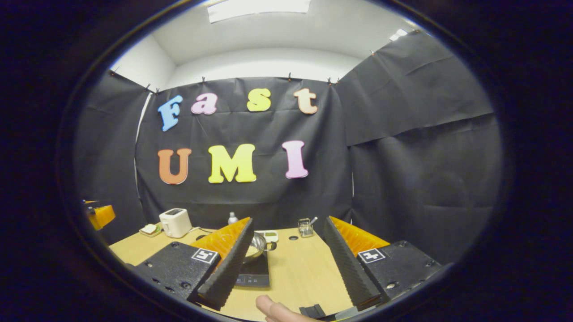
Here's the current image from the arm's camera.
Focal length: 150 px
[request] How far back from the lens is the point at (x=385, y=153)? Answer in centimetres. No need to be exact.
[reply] Somewhere near 71 centimetres.
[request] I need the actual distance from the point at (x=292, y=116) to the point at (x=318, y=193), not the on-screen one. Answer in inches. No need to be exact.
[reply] roughly 28 inches
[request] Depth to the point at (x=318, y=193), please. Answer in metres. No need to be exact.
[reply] Estimated at 1.03 metres.
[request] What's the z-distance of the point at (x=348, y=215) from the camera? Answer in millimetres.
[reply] It's about 1018 millimetres away.
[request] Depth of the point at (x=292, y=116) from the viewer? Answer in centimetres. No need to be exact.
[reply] That's 109 centimetres.
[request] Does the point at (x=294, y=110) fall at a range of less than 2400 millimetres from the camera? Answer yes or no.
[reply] Yes.
